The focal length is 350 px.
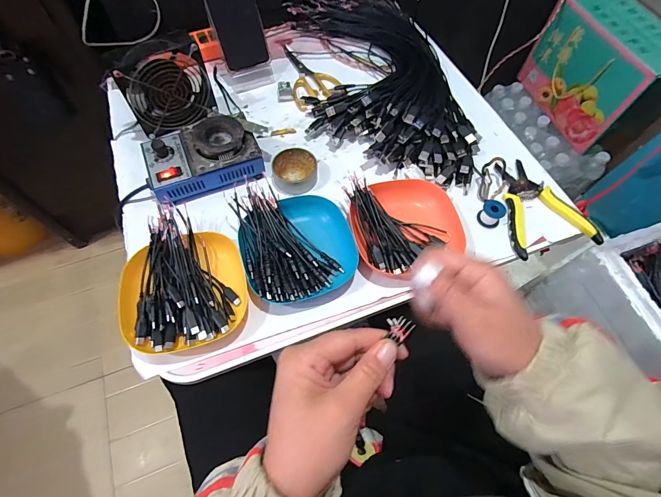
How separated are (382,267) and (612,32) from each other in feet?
2.774

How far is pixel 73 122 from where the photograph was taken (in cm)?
67.8

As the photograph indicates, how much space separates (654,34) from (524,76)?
0.298m

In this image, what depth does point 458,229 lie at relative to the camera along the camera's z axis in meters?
0.455

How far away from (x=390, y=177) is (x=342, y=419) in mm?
380

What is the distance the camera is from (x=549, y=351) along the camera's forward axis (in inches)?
9.52

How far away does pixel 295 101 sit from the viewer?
0.590 m

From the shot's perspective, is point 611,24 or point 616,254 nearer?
point 616,254

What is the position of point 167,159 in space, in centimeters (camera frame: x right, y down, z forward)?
(-22.1, -12.1, 47.8)

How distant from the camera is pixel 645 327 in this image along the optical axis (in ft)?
1.490

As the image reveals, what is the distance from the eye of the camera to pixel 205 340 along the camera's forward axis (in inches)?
15.56

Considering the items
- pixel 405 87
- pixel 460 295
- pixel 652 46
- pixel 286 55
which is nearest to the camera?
pixel 460 295

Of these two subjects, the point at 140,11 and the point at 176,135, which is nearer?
the point at 176,135

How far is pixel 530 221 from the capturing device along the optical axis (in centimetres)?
48.6

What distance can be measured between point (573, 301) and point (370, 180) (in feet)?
1.231

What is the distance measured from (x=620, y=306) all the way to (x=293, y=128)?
1.755 ft

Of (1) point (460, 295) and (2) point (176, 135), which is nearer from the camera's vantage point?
(1) point (460, 295)

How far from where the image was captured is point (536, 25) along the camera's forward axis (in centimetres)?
85.9

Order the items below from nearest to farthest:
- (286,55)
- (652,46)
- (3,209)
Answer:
(286,55) < (652,46) < (3,209)

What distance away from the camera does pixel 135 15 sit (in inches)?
23.28

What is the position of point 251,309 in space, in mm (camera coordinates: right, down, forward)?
(-94, 73, 421)

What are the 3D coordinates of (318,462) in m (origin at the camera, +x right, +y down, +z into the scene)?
(-0.007, 0.126, 0.209)

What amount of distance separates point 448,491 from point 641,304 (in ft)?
1.147
